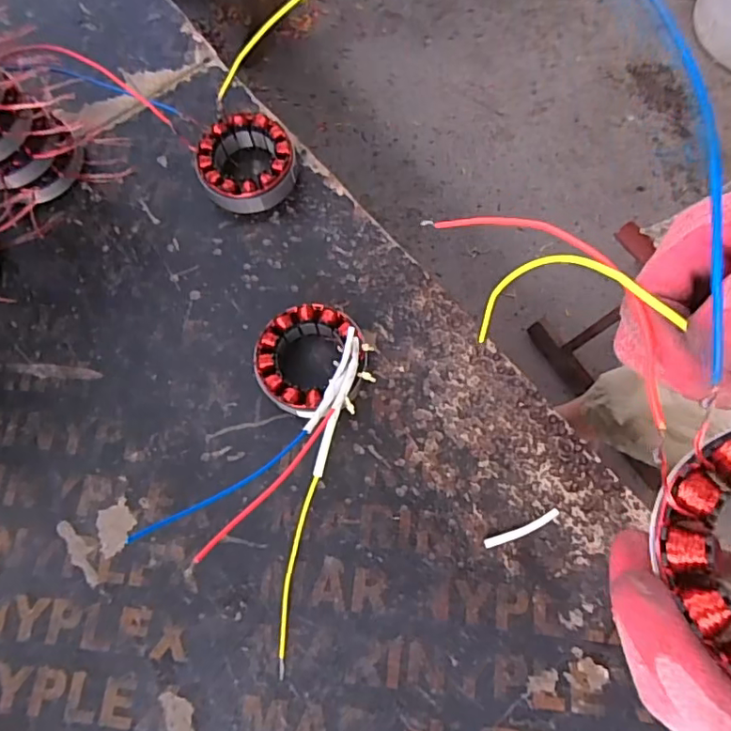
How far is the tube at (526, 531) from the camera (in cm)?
41.6
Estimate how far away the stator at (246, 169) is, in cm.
50.1
